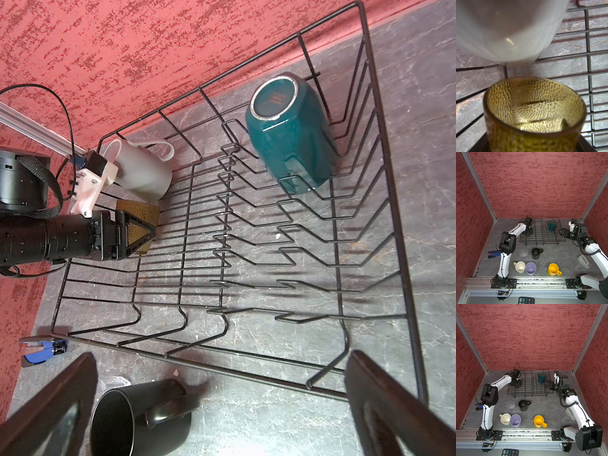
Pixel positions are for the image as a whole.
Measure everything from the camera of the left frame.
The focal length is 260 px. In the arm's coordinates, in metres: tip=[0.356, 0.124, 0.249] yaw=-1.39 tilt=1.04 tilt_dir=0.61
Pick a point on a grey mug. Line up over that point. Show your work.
Grey mug: pixel (141, 170)
Going straight down, the gripper lands at: (343, 355)
Offset right in the picture ≈ -0.244 m
Offset up in the picture ≈ 0.263 m
Picture right, in the arm's axes = (cos(yaw), sin(yaw)) = (cos(-1.39), sin(-1.39)) = (0.180, -0.984)
Picture up, in the arm's axes = (-sin(yaw), cos(yaw)) = (0.984, 0.180)
Move = offset right * picture right + offset up * picture up = -0.244 * (0.180, -0.984) + 0.263 * (0.984, 0.180) = (0.215, 0.287) m
Goal = tip + move = (0.356, 0.124) + (0.215, 0.287) = (0.571, 0.411) m
Distance to move = sqrt(0.215^2 + 0.287^2) = 0.359 m
Already lined up (within 0.02 m)? 0.359 >= 0.02, so no
